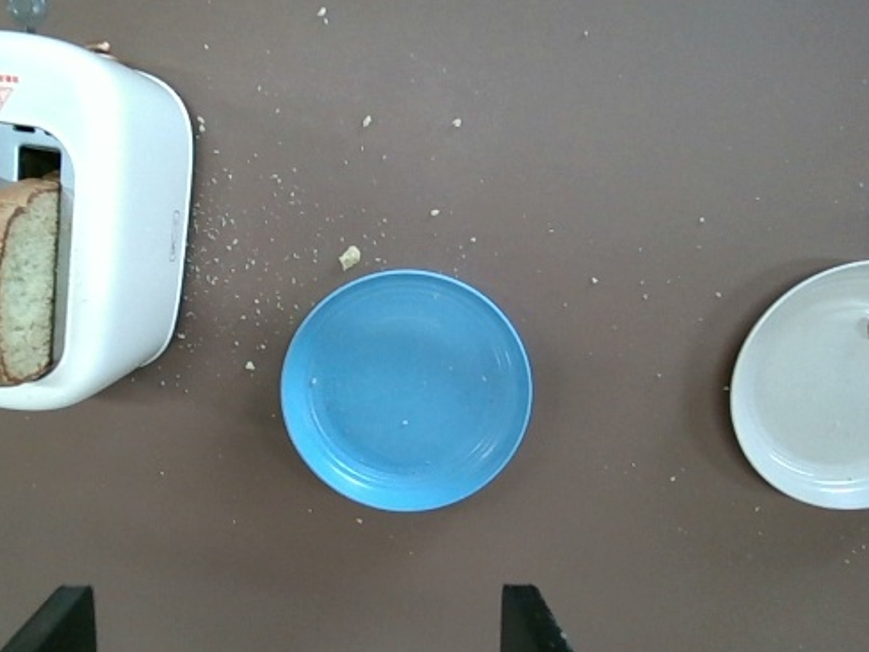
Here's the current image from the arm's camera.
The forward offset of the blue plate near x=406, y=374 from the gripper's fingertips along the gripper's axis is 0.40 metres.
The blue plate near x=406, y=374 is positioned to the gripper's right.
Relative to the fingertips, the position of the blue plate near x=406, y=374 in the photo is higher.
